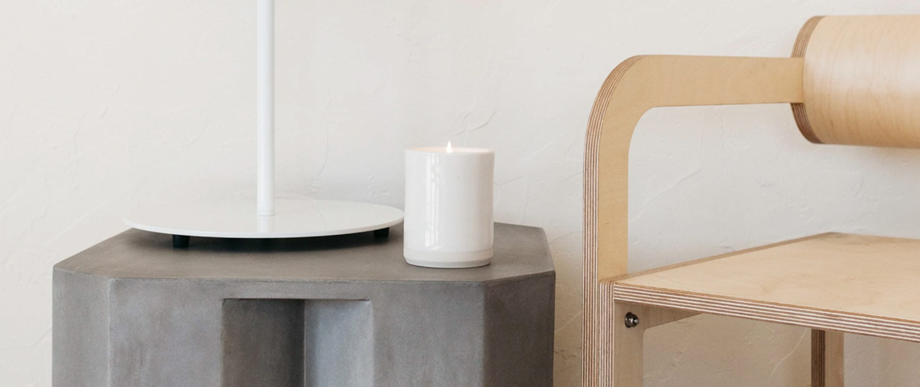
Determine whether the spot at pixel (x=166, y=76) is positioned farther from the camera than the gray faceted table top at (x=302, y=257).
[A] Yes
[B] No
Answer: [A]
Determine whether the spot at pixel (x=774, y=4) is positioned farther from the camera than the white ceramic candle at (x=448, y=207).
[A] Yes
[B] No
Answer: [A]
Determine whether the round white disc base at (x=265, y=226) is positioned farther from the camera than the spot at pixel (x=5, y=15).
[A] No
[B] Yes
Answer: [A]
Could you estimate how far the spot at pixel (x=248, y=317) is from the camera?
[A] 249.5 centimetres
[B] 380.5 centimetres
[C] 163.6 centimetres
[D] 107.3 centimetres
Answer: [D]
